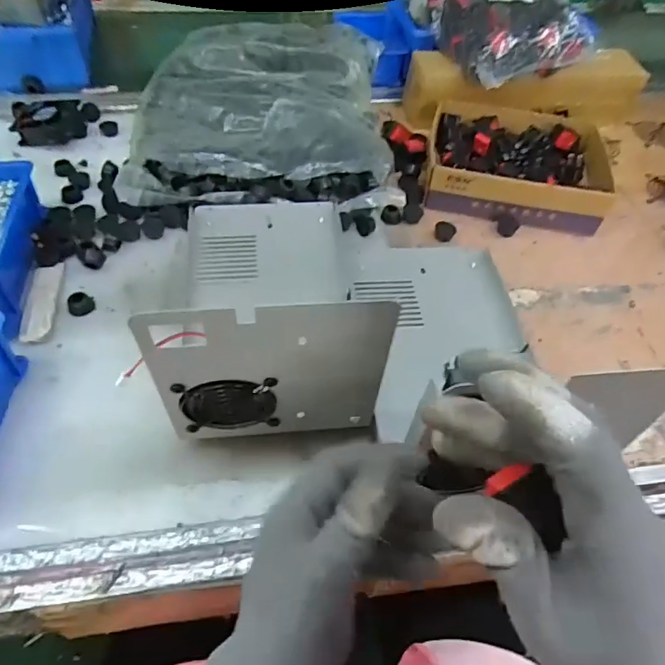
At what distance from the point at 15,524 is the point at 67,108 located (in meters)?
0.520

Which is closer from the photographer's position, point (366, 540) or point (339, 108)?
point (366, 540)

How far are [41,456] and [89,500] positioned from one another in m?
0.054

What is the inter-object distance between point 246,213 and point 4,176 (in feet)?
0.831

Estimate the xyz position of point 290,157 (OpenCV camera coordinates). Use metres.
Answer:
(-0.051, -0.214, 0.640)

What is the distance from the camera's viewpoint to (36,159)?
64.5 cm

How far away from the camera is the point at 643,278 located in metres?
0.571

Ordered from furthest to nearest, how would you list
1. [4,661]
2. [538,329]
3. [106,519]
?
1. [4,661]
2. [538,329]
3. [106,519]

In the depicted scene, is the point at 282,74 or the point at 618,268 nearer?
the point at 618,268

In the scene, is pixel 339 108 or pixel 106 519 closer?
pixel 106 519

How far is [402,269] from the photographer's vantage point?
0.538 meters

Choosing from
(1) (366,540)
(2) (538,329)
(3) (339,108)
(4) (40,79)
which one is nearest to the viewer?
(1) (366,540)

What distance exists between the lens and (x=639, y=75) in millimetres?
712

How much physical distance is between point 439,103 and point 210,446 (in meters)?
0.524

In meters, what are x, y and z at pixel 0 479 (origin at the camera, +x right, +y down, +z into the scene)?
(-0.252, 0.112, 0.395)

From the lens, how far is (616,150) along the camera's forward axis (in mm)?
722

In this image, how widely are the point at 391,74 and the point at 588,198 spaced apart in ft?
1.243

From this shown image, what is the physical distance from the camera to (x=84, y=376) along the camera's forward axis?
0.459m

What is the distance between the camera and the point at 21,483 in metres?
0.397

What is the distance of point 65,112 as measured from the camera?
25.95 inches

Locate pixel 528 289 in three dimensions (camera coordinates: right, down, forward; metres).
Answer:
(0.207, -0.046, 0.550)

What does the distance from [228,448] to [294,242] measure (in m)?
0.227

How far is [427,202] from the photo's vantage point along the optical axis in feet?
2.002
